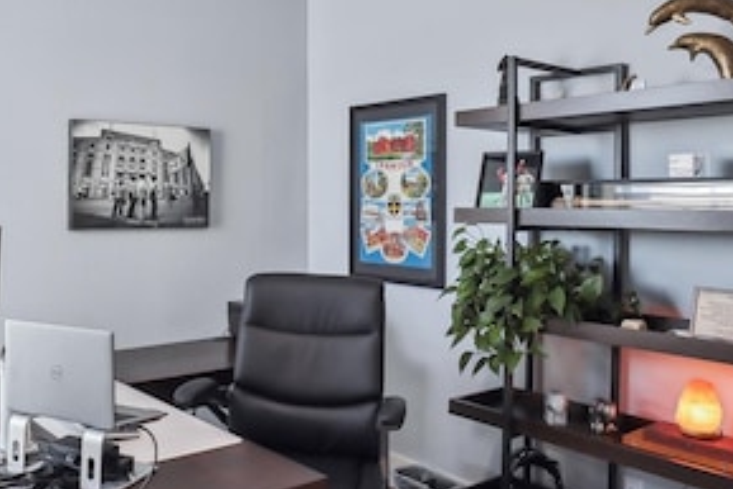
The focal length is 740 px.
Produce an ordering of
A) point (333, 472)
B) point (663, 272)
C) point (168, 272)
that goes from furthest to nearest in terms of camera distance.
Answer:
point (168, 272) → point (663, 272) → point (333, 472)

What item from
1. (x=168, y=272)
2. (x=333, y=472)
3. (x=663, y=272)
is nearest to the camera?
(x=333, y=472)

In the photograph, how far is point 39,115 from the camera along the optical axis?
2943 mm

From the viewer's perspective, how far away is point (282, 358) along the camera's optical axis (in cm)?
264

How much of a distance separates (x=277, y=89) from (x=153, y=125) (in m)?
0.80

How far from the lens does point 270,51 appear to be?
3.86 m

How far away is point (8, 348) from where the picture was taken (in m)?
1.60

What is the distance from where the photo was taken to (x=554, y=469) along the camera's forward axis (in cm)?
299

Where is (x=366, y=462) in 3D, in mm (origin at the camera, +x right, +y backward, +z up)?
(-22, -2548, -735)

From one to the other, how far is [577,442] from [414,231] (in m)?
1.32

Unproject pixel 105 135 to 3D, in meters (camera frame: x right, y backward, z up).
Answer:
(-1.19, -3.16, 0.50)

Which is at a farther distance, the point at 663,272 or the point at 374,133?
the point at 374,133

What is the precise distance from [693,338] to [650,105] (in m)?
0.69

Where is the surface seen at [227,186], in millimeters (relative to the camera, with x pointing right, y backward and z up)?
(-726, -3678, 298)

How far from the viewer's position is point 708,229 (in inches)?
90.0

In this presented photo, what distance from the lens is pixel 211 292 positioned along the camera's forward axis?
3.63 m

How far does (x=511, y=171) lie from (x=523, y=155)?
11.4 inches

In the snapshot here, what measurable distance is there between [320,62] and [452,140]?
980 mm

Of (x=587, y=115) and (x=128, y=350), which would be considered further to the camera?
(x=128, y=350)

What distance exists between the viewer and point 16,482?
1.48 meters

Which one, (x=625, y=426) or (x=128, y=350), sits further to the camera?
(x=128, y=350)

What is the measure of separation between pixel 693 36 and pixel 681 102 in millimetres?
290

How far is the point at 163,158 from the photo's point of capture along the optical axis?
339 cm
